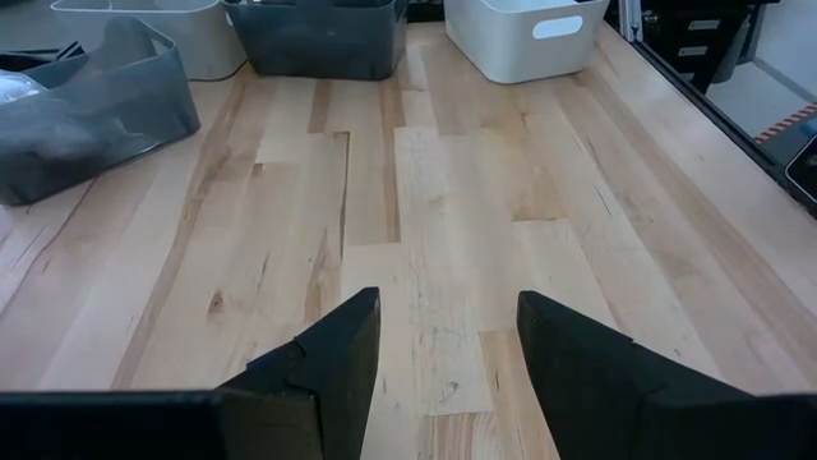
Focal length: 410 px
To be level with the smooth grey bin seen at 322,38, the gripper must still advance 16.0 in.
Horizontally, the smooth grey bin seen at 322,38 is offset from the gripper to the left.
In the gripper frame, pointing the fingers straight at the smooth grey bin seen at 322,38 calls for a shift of 4.4 in to the left and 4.1 in up.
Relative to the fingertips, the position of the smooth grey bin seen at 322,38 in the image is higher.
